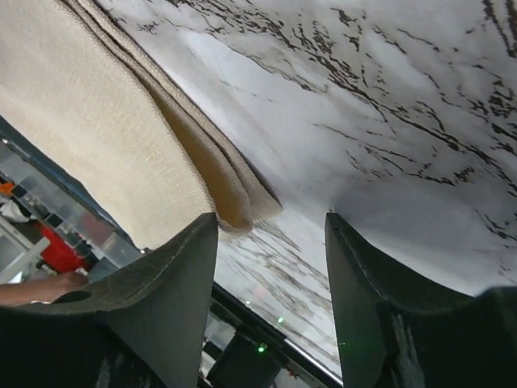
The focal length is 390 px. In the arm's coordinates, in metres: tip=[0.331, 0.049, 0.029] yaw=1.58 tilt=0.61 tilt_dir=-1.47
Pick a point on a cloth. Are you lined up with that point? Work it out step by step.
Cloth: pixel (50, 63)
Spot straight below the gripper: (293, 193)
Gap right in the image ≈ -0.149 m
Gap up in the image ≈ 0.004 m
Image right, in the arm's axes = (cos(yaw), sin(yaw)) = (cos(1.58), sin(1.58)) = (-0.009, 1.000)
Image up, in the arm's axes = (-sin(yaw), cos(yaw)) = (-1.000, -0.009)
Move = gap right * image right + gap up * image up = -0.149 * (-0.009, 1.000) + 0.004 * (-1.000, -0.009) = (-0.003, -0.149) m
Goal = tip + move = (0.331, 0.049) + (-0.003, -0.149) = (0.328, -0.100) m
Distance to move = sqrt((-0.003)^2 + (-0.149)^2) = 0.149 m
Lined up (within 0.02 m)? 0.149 >= 0.02, so no
